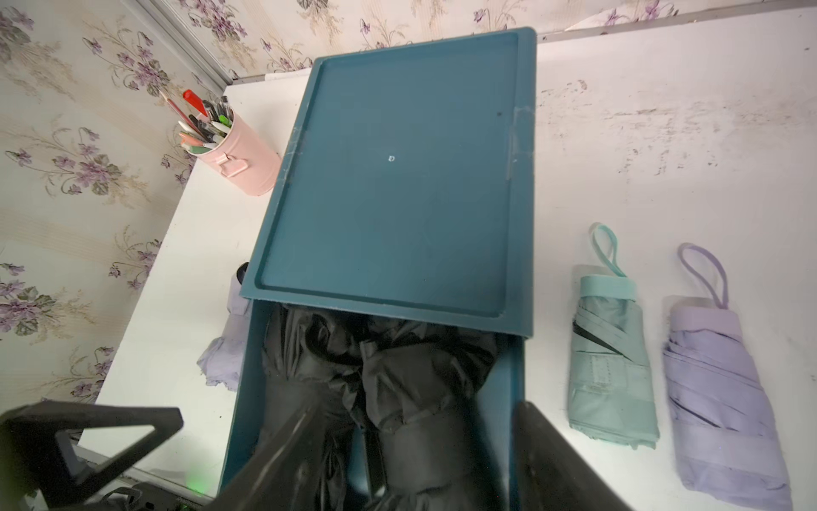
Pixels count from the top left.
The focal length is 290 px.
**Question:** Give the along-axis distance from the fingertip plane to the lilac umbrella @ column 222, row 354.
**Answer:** 215 millimetres

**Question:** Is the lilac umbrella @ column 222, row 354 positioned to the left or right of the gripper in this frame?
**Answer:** Left

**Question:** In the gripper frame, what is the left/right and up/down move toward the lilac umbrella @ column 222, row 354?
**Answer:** Left by 249 millimetres, down by 188 millimetres

